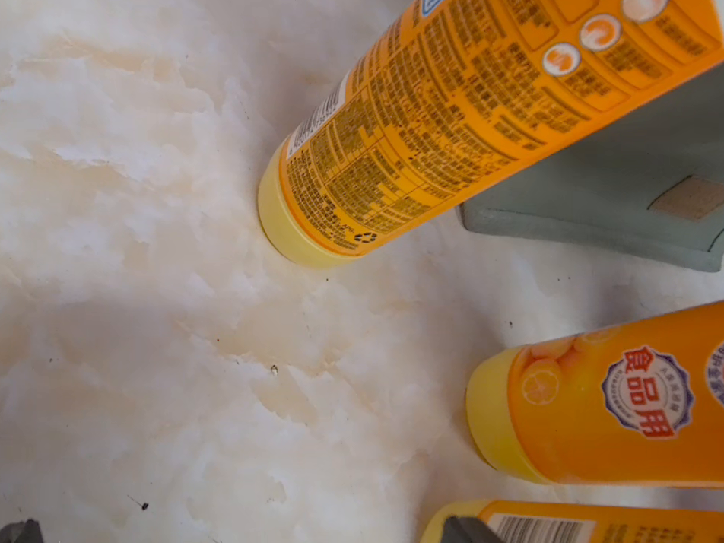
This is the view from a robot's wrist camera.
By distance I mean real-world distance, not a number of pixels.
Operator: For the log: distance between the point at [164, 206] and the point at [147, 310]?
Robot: Approx. 1.5 inches
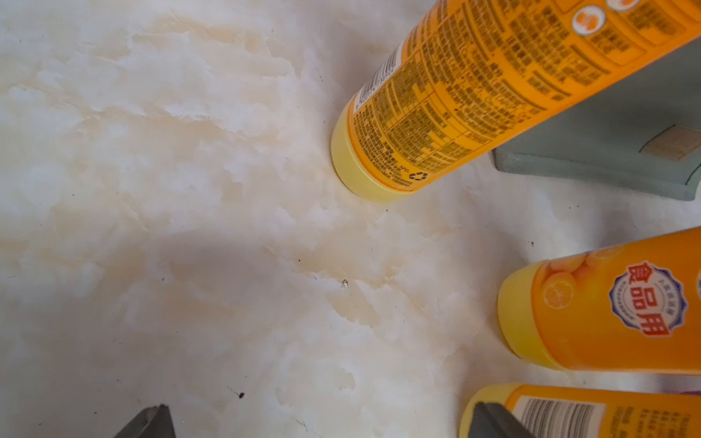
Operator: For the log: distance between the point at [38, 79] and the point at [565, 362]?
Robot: Approx. 10.1 inches
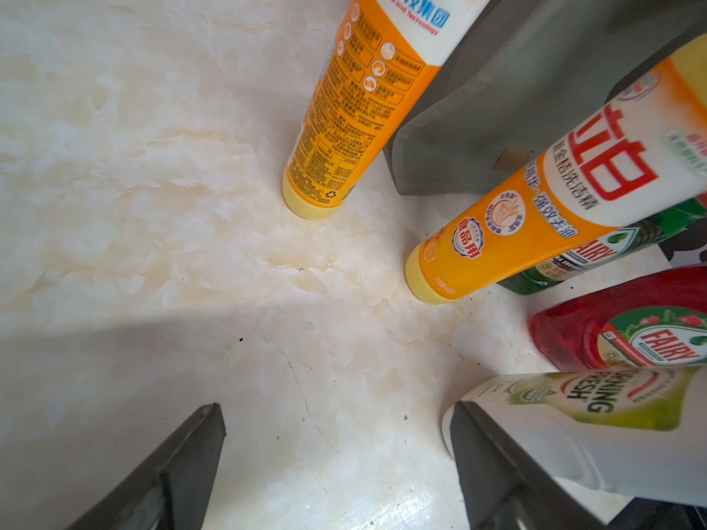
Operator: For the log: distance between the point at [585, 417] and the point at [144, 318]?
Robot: Approx. 9.4 inches
